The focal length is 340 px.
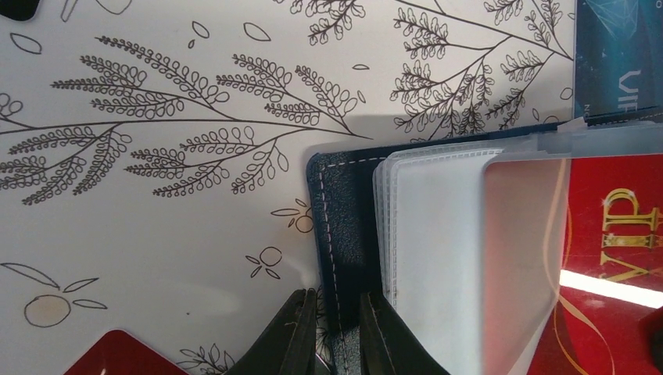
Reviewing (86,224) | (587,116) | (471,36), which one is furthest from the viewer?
(587,116)

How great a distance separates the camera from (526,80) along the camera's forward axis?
115 mm

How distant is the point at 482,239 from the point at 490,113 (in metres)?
0.04

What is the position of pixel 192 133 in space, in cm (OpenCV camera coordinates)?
(-3.4, -1.3, 8.2)

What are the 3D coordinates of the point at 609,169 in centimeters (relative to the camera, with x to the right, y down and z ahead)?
(7.3, -0.5, 8.8)

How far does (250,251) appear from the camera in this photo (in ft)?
0.30

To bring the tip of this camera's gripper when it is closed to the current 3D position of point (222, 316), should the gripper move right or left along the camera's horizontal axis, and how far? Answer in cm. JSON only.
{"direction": "left", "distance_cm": 3.2}

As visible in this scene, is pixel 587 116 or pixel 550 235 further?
pixel 587 116

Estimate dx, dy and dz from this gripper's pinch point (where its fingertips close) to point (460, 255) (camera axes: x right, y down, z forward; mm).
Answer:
(35, -15, 2)

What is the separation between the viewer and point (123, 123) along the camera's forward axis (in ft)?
0.25

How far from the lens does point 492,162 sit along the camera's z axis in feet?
0.31

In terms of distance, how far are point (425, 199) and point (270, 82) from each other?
0.05 meters

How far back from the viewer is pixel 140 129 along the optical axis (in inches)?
3.08

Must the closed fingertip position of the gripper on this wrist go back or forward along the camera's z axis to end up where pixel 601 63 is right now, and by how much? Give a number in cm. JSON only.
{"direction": "forward", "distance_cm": 3.0}

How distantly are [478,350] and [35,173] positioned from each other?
127 millimetres

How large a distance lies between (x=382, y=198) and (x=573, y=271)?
5.9cm

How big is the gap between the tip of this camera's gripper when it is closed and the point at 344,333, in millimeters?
9

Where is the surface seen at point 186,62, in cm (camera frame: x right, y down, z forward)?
(-3.5, -2.9, 8.0)

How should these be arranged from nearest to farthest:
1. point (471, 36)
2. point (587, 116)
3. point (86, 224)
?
point (86, 224) < point (471, 36) < point (587, 116)

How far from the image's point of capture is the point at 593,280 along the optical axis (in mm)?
95

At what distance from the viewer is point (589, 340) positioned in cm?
9.8

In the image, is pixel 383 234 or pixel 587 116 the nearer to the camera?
pixel 383 234

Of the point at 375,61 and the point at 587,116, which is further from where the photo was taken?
the point at 587,116

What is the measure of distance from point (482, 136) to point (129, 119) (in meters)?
0.10

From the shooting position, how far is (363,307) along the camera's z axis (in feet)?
0.28

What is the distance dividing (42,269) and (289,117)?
67mm

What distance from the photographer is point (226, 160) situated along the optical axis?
86 mm
